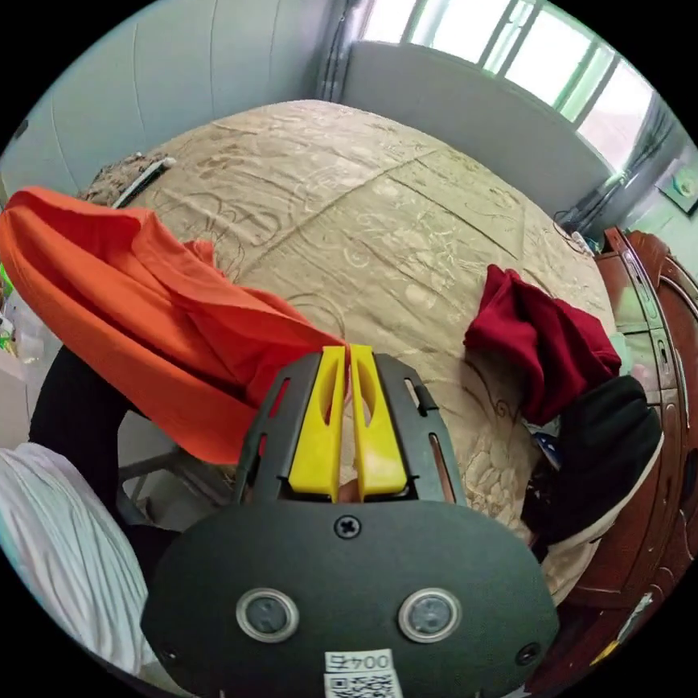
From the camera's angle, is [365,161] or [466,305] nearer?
[466,305]

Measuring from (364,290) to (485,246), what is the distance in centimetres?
46.8

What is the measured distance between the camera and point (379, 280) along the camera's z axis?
47.8 centimetres

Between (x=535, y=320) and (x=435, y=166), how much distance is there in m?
0.868

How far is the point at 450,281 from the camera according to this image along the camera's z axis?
51.4 cm

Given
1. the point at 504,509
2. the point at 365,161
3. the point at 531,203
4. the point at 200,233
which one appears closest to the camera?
the point at 504,509

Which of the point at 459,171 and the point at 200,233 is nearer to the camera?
the point at 200,233

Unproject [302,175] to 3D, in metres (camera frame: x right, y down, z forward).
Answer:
(-0.149, -0.553, 0.593)

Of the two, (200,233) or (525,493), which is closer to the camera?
(525,493)

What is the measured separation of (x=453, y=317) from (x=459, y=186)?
72.0cm

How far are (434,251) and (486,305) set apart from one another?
0.195m

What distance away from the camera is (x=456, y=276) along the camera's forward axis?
52.5 cm

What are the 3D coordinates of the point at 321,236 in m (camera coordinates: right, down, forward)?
(-0.066, -0.266, 0.500)

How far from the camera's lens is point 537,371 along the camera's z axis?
0.341 m

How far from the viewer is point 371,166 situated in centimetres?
67.1

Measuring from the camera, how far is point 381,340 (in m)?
0.423

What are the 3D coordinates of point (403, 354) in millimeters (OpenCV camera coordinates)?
(102, 9, 419)

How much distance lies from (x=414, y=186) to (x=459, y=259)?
1.166 ft

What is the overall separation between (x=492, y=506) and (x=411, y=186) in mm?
944

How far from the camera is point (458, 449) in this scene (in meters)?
0.364

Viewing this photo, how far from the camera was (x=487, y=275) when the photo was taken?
1.670 ft

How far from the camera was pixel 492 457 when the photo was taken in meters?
0.367

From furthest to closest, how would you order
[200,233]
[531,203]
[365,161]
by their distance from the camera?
[531,203] > [365,161] > [200,233]
